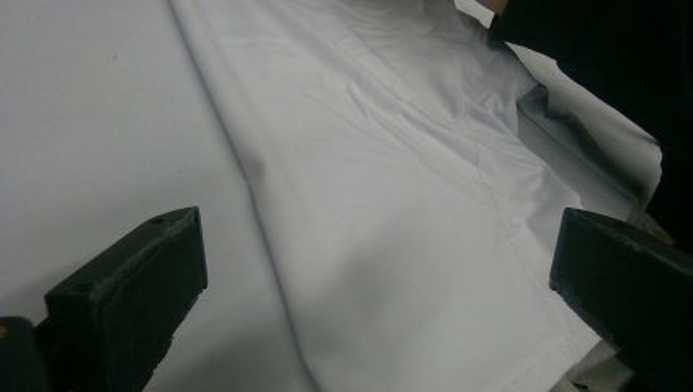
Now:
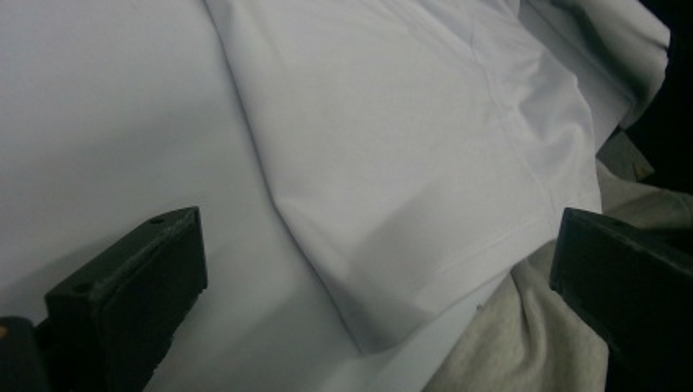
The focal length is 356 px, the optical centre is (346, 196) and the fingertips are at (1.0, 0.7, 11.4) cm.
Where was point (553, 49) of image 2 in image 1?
[552, 163]
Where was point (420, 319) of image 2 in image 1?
out of view
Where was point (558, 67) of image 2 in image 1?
[559, 183]
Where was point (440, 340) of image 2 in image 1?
out of view
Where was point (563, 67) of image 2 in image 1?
[563, 183]
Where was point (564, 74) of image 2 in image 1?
[566, 189]
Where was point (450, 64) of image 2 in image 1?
[459, 188]
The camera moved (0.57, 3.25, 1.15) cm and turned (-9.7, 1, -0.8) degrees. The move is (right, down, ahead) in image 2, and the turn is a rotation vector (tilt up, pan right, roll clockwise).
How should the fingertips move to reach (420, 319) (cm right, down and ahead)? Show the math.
In image 1: out of view, so can't triangulate
Depth by eye ≈ 12.7 cm
Right of the camera = (x - centre x) · depth / focal length = (420 - 346) · 12.7 / 356 = 2.6 cm
Down from the camera = (y - centre y) · depth / focal length = (319 - 196) · 12.7 / 356 = 4.4 cm
Offset = (right, down, depth) - fingertips = (2.6, 4.4, 12.7) - (1.0, 0.7, 11.4) = (1.6, 3.7, 1.3) cm
If I closed now, would that point be between the fingertips? no
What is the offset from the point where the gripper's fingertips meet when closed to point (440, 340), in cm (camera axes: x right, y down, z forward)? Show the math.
In image 1: out of view, so can't triangulate
Depth by eye ≈ 13.0 cm
Right of the camera = (x - centre x) · depth / focal length = (440 - 346) · 13.0 / 356 = 3.4 cm
Down from the camera = (y - centre y) · depth / focal length = (340 - 196) · 13.0 / 356 = 5.3 cm
Offset = (right, down, depth) - fingertips = (3.4, 5.3, 13.0) - (1.0, 0.7, 11.4) = (2.4, 4.6, 1.6) cm
If I closed now, would that point be between the fingertips? no
